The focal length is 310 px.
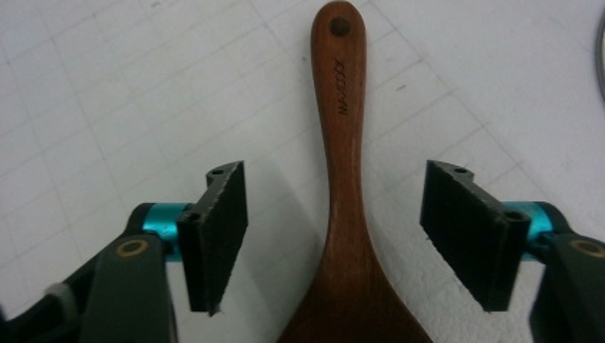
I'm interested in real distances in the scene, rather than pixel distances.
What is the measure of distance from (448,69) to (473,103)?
1.8 centimetres

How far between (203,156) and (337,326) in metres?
0.085

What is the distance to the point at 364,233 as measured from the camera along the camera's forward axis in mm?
91

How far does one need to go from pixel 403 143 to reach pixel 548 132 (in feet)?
0.186

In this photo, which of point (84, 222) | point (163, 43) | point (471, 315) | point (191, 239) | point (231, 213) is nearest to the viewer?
point (191, 239)

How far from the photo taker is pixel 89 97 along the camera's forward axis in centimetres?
14.6

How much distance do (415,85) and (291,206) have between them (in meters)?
0.074

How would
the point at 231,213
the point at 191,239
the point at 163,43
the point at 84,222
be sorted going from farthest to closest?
the point at 163,43 > the point at 84,222 > the point at 231,213 > the point at 191,239

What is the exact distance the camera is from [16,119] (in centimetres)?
14.6

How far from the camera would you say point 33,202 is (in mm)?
134

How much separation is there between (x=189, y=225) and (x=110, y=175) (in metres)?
0.092

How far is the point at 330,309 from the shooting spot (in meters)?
0.085

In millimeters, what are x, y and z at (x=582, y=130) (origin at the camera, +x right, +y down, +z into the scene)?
(109, -16, 120)

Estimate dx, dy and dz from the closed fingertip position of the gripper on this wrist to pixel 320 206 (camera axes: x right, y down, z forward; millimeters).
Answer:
(-2, 7, 9)

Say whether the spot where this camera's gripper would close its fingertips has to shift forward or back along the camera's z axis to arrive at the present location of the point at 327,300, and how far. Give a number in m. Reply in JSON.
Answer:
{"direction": "back", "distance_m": 0.027}

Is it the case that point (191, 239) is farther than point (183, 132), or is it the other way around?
point (183, 132)

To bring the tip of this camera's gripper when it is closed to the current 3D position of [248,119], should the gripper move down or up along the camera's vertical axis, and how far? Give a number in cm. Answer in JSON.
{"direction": "up", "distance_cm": 2.9}

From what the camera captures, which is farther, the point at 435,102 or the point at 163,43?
the point at 163,43

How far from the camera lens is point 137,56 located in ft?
0.491

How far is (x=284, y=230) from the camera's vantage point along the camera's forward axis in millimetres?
120

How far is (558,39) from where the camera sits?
0.434 feet

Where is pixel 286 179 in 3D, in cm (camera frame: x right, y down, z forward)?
(-0.7, 0.3, 12.5)

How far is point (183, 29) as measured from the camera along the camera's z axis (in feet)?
0.497

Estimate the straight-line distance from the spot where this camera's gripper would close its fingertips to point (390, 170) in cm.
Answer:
2.9

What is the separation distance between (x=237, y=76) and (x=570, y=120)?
139 mm

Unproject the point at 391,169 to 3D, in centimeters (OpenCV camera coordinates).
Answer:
(3.5, -0.1, 12.3)

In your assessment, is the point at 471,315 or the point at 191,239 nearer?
the point at 191,239
